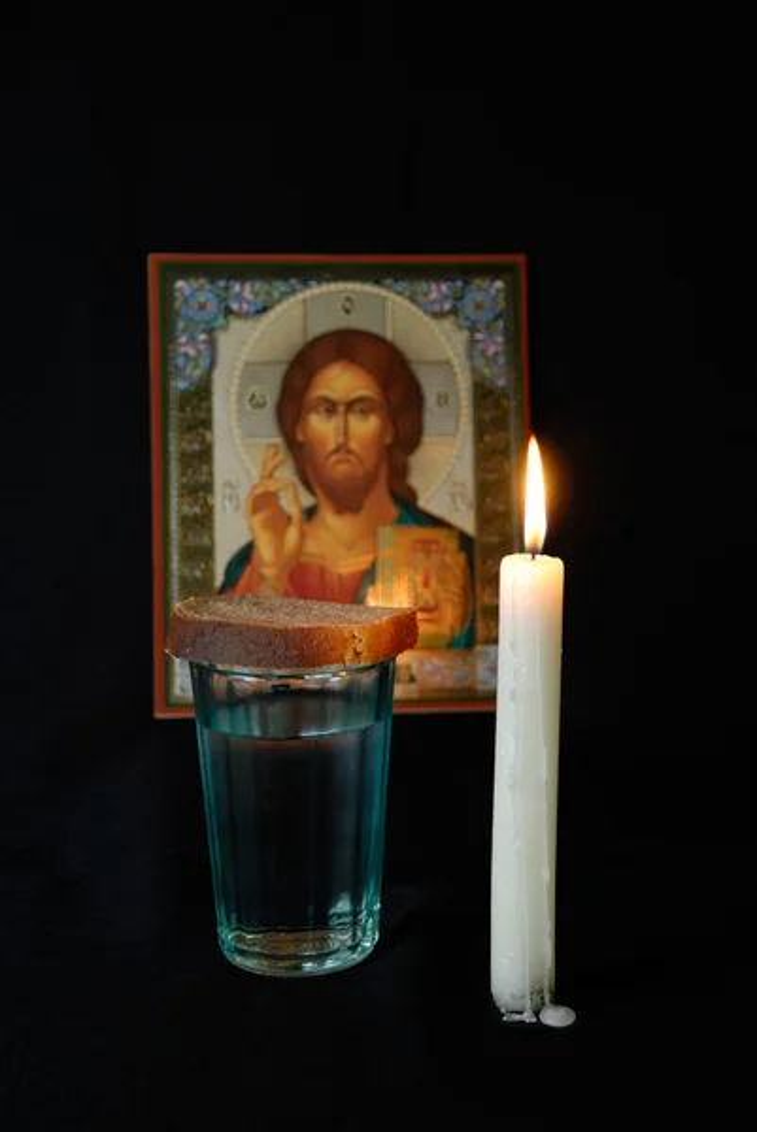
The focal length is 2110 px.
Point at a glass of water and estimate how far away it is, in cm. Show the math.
Pixel: (297, 812)
Edges: (293, 672), (297, 974)
Span in pixels = √((297 - 293)² + (974 - 672)²) = 302 px
True span ≈ 10.3 cm
Depth = focal length · true span / span in pixels = 2110 · 10.3 / 302 = 72.0 cm
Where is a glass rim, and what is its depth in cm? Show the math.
Pixel: (289, 670)
Edges: (191, 666), (395, 659)
Span in pixels = √((395 - 191)² + (666 - 659)²) = 204 px
True span ≈ 6.9 cm
Depth = focal length · true span / span in pixels = 2110 · 6.9 / 204 = 71.4 cm
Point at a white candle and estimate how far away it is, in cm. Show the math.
Pixel: (525, 772)
Edges: (520, 1015), (531, 438)
Span in pixels = √((531 - 520)² + (1015 - 438)²) = 577 px
True span ≈ 18.3 cm
Depth = focal length · true span / span in pixels = 2110 · 18.3 / 577 = 66.9 cm
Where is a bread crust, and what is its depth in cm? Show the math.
Pixel: (287, 632)
Edges: (168, 631), (416, 634)
Span in pixels = √((416 - 168)² + (634 - 631)²) = 248 px
True span ≈ 8.2 cm
Depth = focal length · true span / span in pixels = 2110 · 8.2 / 248 = 69.8 cm
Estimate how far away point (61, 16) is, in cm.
99.4
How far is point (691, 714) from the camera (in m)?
1.030
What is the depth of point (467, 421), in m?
1.012
